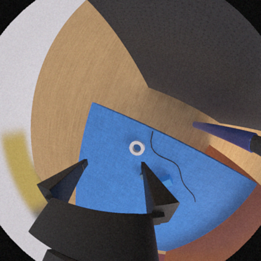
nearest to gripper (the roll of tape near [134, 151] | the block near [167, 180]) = the roll of tape
